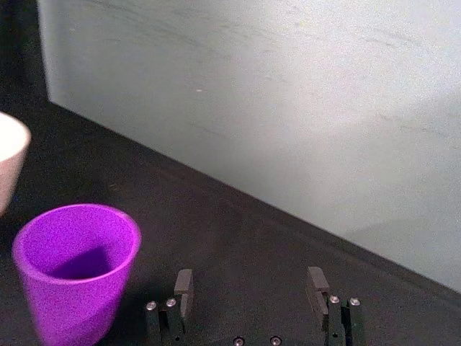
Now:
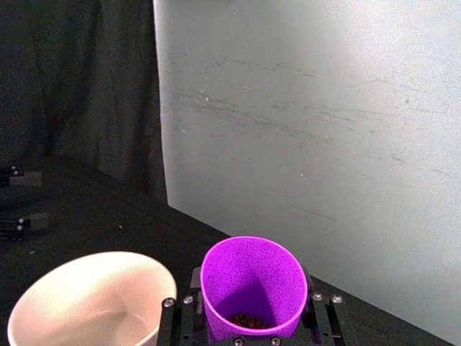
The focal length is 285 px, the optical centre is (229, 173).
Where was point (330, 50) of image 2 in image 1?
out of view
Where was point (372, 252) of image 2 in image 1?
[255, 168]
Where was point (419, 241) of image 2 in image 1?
[292, 157]
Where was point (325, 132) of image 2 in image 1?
[224, 47]
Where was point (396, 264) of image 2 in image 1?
[273, 178]
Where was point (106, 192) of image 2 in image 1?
out of view
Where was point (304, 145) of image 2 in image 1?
[203, 60]
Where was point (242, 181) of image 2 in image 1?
[139, 94]
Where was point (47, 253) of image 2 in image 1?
out of view
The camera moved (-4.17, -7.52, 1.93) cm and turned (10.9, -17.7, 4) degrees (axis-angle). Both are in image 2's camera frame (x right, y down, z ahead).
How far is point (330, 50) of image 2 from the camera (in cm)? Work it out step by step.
Same point in image 1: out of view, so can't triangulate
Depth by eye ≈ 61.3 cm
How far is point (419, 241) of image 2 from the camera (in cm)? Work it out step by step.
Same point in image 1: (292, 157)
Lens distortion: small
Corrected for the turn = (292, 157) rotated by (-10.9, 17.7, -4) degrees = (396, 205)
Parallax in y = 205 - 241 = -36 px
Pixels from centre = 205 - 173 = 32 px
Depth = (focal length × move down - pixels from centre × move ahead) / parallax = (285 × (-7.52) - 32 × 1.93) / (-36) = (-2143.2 - 61.76) / (-36) = -2204.96 / (-36) = 61.2 cm
